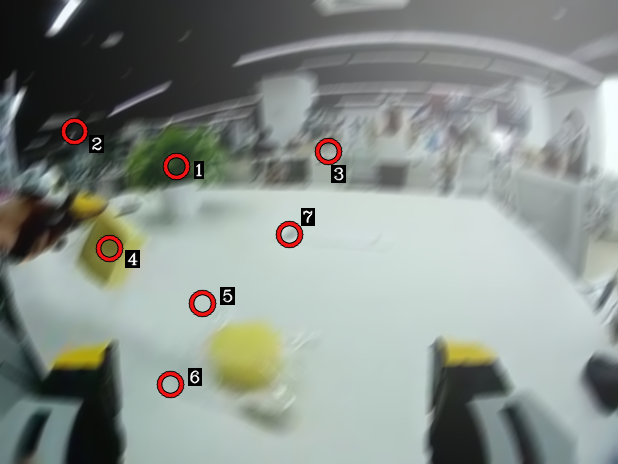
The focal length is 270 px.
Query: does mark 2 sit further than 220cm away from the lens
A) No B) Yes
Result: B
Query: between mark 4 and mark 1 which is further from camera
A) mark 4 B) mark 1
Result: B
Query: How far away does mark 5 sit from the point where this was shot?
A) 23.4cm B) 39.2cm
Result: B
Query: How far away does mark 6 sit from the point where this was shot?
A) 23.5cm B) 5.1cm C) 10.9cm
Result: A
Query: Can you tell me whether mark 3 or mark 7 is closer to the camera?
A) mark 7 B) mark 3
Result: A
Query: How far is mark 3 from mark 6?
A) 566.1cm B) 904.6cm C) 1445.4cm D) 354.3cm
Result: D
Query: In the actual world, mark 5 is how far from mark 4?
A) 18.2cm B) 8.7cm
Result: A
